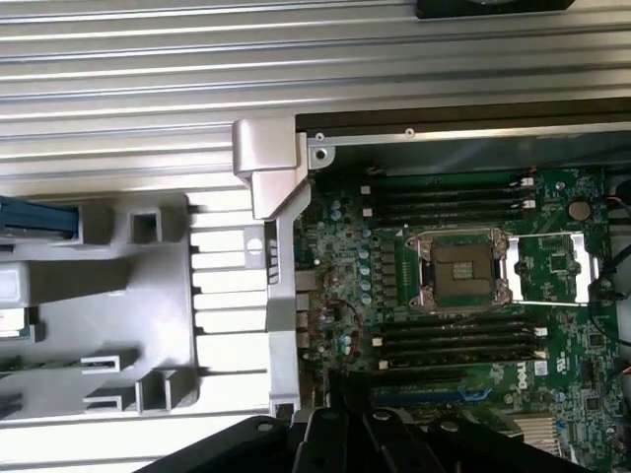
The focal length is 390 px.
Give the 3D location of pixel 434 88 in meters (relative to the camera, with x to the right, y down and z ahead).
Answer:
(0.119, -0.153, 0.385)

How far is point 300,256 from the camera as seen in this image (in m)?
0.36

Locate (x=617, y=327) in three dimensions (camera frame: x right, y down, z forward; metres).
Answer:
(0.286, 0.082, 0.362)

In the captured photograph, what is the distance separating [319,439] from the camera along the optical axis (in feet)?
0.29

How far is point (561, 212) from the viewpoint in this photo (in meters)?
0.36

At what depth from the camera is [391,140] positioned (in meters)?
0.21

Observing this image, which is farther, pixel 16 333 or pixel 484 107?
pixel 16 333

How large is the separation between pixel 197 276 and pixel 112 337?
98 millimetres

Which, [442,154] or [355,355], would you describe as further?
[355,355]

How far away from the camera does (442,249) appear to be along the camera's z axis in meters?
0.36

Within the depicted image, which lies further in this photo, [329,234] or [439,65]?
[439,65]

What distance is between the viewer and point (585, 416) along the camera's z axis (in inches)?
14.10

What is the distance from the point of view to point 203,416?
36.9 cm

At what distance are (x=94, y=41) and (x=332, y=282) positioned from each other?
33.8cm

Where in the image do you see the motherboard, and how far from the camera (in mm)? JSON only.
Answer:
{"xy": [454, 266], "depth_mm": 360}

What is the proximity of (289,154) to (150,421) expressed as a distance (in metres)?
0.31

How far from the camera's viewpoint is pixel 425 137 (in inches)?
8.39

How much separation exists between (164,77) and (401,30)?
0.24 m
